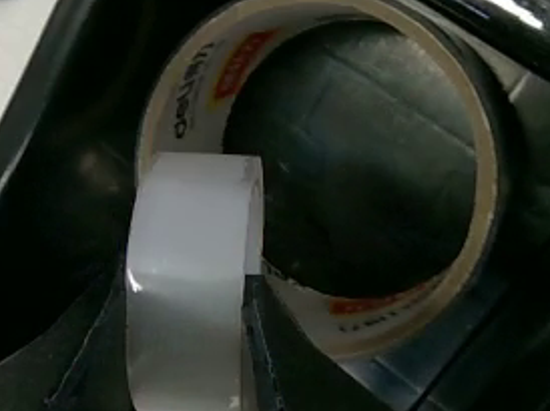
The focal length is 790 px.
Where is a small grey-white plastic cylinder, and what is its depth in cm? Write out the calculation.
Location: (191, 239)
Opposite edges: (127, 283), (244, 288)
Size in the image = sqrt((244 - 127)^2 + (288 - 283)^2) = 117 px
Physical size ≈ 2.0 cm
Depth = focal length * physical size / size in the image = 790 * 2.0 / 117 = 13.5 cm
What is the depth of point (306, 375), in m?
0.093
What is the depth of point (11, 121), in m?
0.168
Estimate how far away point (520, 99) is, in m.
0.194
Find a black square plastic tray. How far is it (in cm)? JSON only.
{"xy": [25, 195], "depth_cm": 17.8}
